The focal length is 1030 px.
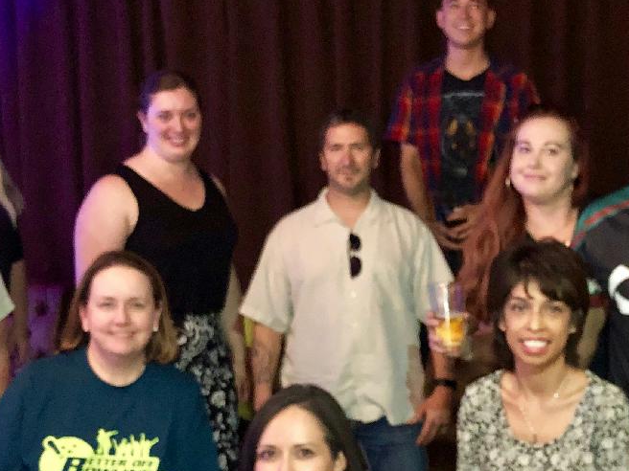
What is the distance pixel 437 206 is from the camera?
11.9 ft

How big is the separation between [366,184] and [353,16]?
1.65 metres

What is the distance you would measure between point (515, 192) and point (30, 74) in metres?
3.00

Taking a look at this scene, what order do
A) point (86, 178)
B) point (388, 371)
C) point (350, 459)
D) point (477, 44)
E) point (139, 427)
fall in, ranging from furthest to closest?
point (86, 178) > point (477, 44) > point (388, 371) > point (139, 427) > point (350, 459)

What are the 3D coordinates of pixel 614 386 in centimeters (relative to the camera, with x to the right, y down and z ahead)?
(61, 31, 205)

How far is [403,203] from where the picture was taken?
4.32 meters

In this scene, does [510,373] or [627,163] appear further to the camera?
[627,163]

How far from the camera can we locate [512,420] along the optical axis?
210 cm

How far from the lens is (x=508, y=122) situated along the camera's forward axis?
3.48 metres

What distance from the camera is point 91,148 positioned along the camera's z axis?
4.87m

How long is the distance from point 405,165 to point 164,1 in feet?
5.40

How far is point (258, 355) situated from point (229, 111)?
1879 millimetres

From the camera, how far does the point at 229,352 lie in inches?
119

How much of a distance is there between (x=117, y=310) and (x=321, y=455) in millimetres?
685

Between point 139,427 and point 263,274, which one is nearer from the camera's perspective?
point 139,427

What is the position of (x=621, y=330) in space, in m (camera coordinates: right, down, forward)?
(0.65, 0.20, 2.11)

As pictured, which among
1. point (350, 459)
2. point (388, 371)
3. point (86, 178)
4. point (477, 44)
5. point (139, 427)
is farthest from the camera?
point (86, 178)

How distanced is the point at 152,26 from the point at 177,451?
2798mm

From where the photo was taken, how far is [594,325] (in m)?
2.21

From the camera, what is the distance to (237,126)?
4583 millimetres

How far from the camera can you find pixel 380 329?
282cm

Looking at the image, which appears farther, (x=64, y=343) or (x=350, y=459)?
(x=64, y=343)

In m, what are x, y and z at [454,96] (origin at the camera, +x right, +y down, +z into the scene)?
(0.49, -0.48, 3.59)
